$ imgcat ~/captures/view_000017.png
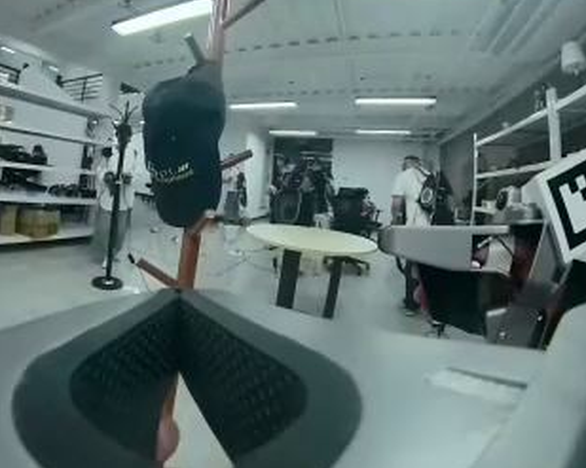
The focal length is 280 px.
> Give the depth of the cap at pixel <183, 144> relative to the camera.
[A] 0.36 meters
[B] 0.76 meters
[A] 0.36 meters
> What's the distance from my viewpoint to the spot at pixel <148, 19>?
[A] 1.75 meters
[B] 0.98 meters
[A] 1.75 meters
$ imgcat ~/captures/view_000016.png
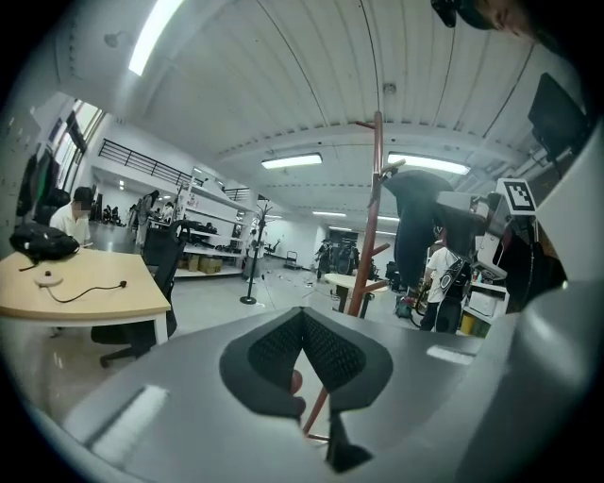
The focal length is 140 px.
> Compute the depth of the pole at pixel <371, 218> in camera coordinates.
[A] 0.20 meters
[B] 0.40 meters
[B] 0.40 meters
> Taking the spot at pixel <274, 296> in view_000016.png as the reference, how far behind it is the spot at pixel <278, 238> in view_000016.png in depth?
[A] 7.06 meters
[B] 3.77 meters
[B] 3.77 meters
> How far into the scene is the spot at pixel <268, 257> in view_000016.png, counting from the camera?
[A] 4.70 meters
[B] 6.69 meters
[B] 6.69 meters
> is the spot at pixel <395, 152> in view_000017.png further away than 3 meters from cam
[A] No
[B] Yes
[B] Yes
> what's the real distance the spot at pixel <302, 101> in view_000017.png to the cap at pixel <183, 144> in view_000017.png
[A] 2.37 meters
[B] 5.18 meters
[B] 5.18 meters
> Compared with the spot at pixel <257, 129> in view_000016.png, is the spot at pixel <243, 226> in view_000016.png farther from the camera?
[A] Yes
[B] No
[A] Yes
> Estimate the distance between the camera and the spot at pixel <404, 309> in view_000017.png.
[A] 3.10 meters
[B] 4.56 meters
[A] 3.10 meters
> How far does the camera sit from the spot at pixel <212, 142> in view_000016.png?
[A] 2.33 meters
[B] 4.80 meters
[A] 2.33 meters
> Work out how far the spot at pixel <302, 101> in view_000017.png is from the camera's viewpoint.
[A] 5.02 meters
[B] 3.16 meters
[A] 5.02 meters
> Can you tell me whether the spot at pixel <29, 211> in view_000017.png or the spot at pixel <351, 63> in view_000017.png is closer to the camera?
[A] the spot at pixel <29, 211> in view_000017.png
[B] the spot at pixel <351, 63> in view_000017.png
[A] the spot at pixel <29, 211> in view_000017.png
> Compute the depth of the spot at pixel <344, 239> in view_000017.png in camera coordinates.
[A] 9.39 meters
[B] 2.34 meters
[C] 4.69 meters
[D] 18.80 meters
[B] 2.34 meters
